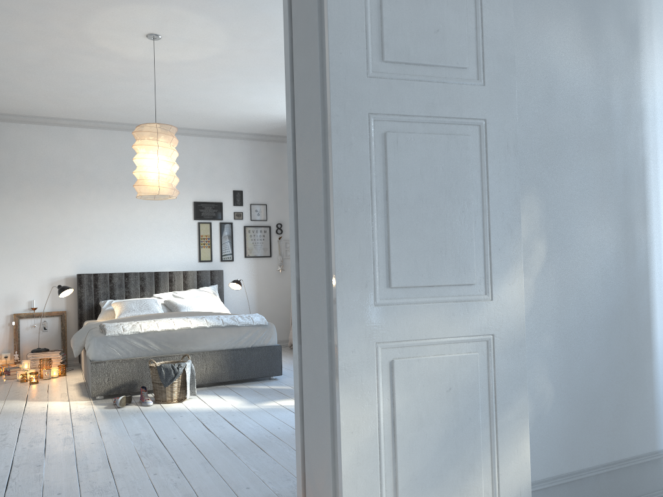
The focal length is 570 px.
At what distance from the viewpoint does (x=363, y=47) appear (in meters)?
1.80

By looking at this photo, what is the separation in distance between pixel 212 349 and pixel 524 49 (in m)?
3.74

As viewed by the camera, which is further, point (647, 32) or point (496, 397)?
point (647, 32)

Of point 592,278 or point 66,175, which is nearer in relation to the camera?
point 592,278

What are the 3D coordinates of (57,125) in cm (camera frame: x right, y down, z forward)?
(-313, -153, 657)

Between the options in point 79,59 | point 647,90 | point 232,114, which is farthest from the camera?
point 232,114

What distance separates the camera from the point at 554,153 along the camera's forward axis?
2.27 m

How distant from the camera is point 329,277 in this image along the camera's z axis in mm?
1827

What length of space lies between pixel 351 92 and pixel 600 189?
1.23 metres

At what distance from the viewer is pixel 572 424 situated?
7.42 ft

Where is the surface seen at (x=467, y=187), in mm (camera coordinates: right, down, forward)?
(447, -236, 1891)

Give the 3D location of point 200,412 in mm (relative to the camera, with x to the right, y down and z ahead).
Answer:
(-948, 1111, 4153)

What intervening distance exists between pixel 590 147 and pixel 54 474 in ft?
9.80

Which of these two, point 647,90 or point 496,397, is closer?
point 496,397

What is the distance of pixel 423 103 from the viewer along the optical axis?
1.85m

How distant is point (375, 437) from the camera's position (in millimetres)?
1773

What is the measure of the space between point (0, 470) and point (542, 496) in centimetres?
267

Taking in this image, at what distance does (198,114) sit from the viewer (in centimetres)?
652

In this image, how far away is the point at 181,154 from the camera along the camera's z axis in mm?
7180

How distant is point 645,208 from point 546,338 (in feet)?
2.60

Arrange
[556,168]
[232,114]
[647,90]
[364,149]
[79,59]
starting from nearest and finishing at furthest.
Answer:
[364,149] → [556,168] → [647,90] → [79,59] → [232,114]

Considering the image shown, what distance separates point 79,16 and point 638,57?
3.53 m

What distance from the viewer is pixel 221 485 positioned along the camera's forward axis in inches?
107
